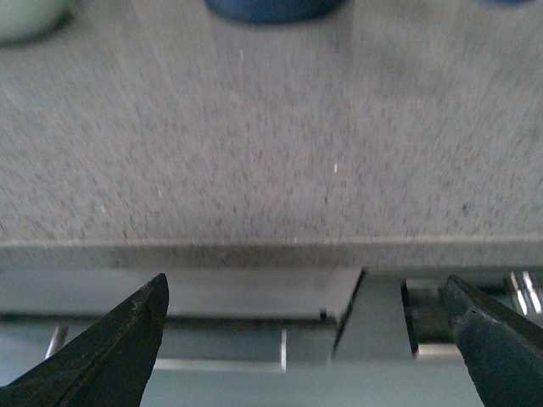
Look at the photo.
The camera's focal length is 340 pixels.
(1) how much up/down does the arm need to go, in the end effector's frame, to face the green bowl seen at (25,17) straight on
Roughly is fine.
Solution: 7 centimetres up
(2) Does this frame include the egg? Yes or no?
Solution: no
